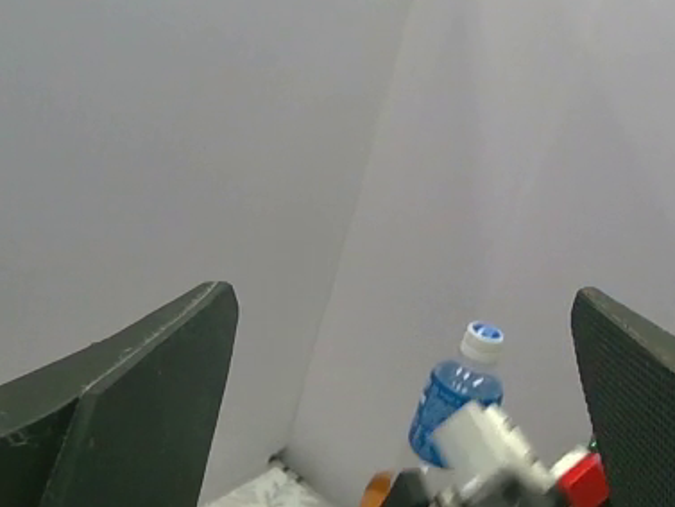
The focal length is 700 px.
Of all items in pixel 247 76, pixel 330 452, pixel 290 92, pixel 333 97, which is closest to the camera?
pixel 247 76

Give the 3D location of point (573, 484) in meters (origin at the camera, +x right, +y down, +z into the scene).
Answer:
(0.098, 0.096, 0.288)

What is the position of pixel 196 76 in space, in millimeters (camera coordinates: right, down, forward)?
(-145, -184, 734)

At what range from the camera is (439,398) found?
56.2 cm

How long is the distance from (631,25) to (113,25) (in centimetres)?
53.5

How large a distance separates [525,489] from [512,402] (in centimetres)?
63.7

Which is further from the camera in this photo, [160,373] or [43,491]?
[160,373]

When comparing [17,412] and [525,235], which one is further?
[525,235]

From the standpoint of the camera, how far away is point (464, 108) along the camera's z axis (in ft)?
2.906

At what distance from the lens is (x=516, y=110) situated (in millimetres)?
839

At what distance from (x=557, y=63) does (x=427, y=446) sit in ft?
1.573

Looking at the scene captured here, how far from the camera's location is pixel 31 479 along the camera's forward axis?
0.077 metres

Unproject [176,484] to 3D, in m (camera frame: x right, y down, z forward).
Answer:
(-0.026, 0.038, 0.121)

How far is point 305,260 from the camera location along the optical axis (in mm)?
999

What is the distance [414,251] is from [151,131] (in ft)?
1.306

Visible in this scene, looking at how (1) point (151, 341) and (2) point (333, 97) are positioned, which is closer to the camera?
(1) point (151, 341)

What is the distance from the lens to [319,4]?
814mm

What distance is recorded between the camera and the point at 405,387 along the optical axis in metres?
1.002

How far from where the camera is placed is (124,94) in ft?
2.249

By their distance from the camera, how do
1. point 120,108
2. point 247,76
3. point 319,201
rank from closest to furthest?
point 120,108 → point 247,76 → point 319,201

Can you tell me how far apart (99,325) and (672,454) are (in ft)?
2.477

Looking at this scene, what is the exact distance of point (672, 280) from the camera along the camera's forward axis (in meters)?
0.740

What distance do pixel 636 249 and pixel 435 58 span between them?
35.7 centimetres
